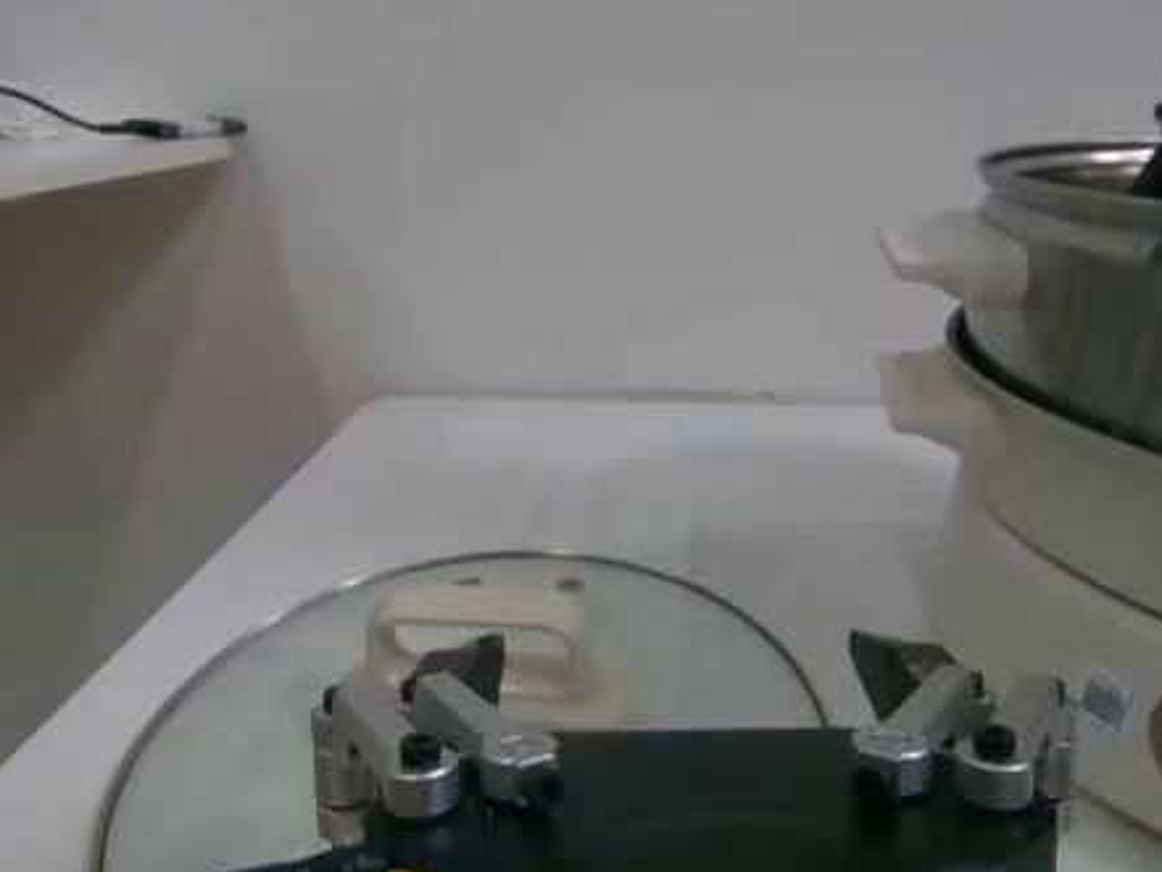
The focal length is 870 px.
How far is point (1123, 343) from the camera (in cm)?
26.4
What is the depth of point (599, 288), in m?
0.689
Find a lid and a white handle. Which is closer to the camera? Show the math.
Lid: at (602, 665), depth ≈ 35.4 cm
White handle: at (947, 251), depth ≈ 31.3 cm
Comparison: 31.3 < 35.4
Closer: white handle
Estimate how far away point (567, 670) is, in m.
0.332
